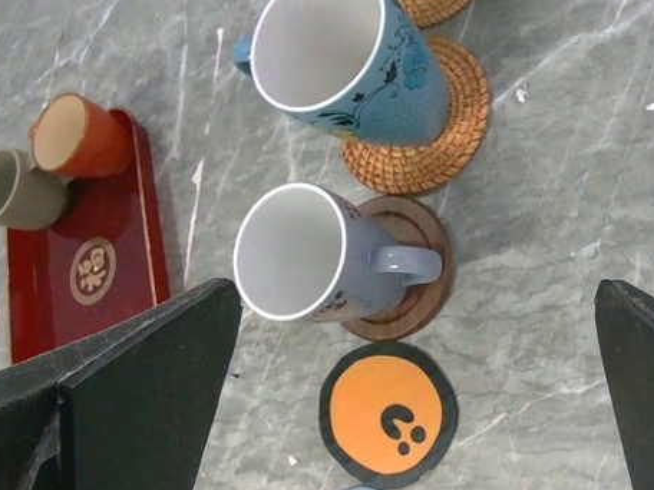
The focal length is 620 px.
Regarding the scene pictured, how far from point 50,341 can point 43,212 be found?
0.11 meters

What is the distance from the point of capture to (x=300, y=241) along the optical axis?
1.140 feet

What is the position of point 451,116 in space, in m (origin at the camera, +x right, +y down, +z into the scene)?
(0.077, -0.079, 0.375)

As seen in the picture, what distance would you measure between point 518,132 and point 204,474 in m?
0.31

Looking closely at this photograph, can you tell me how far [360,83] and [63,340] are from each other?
382 millimetres

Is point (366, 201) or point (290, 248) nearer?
point (290, 248)

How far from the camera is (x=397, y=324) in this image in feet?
1.21

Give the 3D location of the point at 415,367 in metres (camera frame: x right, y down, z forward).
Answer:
(0.052, 0.071, 0.362)

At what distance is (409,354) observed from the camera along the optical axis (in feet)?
1.20

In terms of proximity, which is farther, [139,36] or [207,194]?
[139,36]

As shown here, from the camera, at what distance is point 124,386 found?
4.17 inches

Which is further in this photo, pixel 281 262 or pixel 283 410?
pixel 283 410

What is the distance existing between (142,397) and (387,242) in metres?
0.23

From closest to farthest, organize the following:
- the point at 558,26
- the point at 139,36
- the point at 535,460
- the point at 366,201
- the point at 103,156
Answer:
the point at 535,460
the point at 558,26
the point at 366,201
the point at 103,156
the point at 139,36

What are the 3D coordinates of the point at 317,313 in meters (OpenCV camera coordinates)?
(-0.003, 0.032, 0.303)

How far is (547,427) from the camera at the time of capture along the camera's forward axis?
0.31 metres

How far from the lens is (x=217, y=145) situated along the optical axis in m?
0.50

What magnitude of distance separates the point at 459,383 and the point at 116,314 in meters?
0.30

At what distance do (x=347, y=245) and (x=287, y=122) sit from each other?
194mm

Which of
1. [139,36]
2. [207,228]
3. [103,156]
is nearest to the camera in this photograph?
[207,228]

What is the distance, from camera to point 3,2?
74.4cm

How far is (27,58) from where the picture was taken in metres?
0.69

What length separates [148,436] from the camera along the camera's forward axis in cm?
11.4
